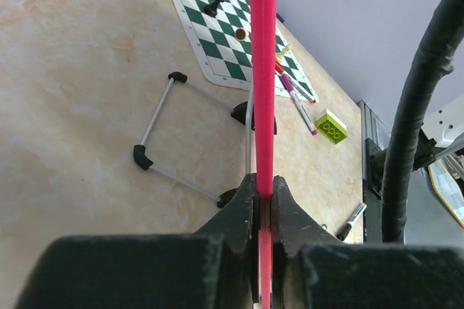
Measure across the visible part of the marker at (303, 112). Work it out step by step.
Actual span ≈ 14.5 cm
Endpoints: (282, 74), (315, 135)
Apparent span = √((315 - 282)² + (135 - 74)²) = 69 px
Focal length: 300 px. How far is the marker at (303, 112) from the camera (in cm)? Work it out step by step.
Depth = focal length × actual span / apparent span = 300 × 14.5 / 69 = 63.0 cm
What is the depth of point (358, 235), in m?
0.495
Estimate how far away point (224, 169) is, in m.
0.357
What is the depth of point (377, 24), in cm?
80.2
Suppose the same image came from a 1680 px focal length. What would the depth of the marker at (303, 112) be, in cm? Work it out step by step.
Depth = focal length × actual span / apparent span = 1680 × 14.5 / 69 = 353.0 cm
